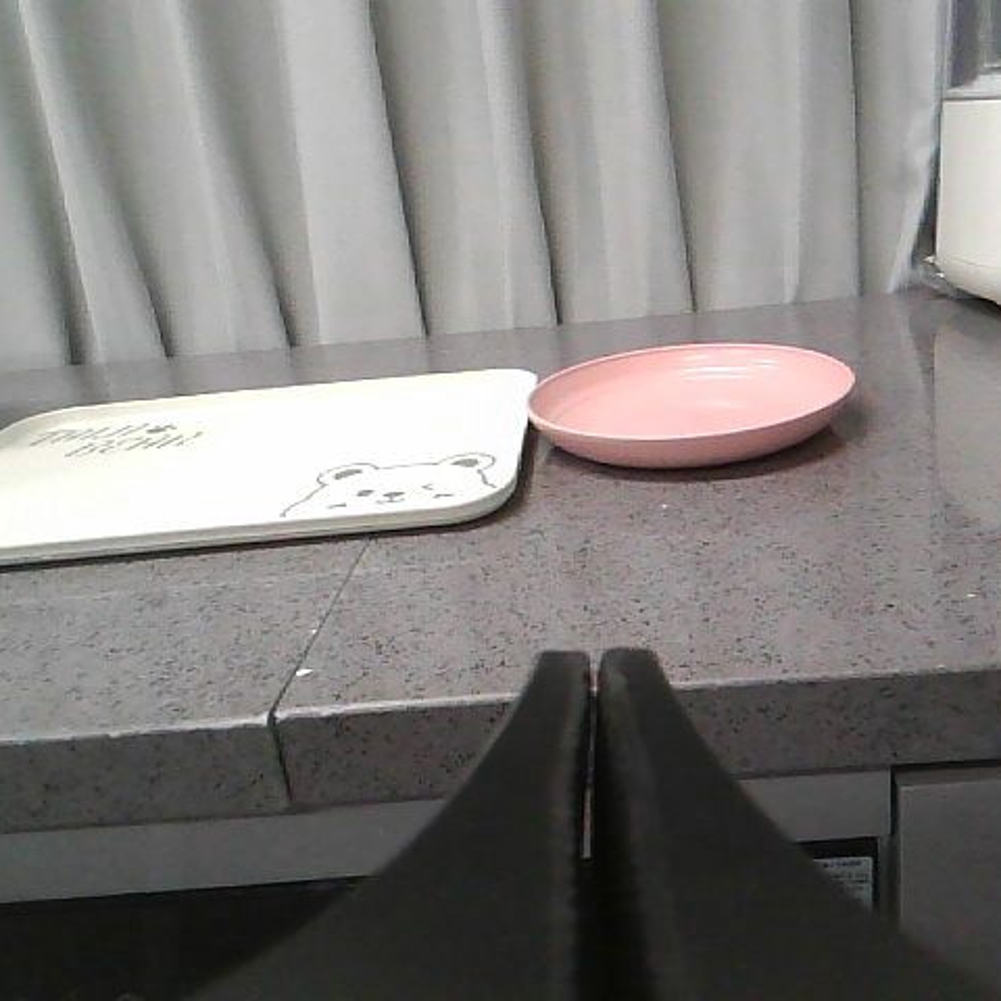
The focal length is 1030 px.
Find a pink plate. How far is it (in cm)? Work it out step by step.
Location: (682, 405)
Opposite edges: (530, 405), (839, 405)
Apparent size = 839 − 530 = 309 px
Physical size ≈ 19.0 cm
Distance from the camera = focal length × physical size ÷ apparent size = 1030 × 19.0 ÷ 309 = 63.3 cm
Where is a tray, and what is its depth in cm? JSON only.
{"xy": [413, 449], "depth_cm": 63.7}
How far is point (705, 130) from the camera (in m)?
0.938
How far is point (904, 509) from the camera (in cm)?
49.6
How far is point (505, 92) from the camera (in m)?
0.906
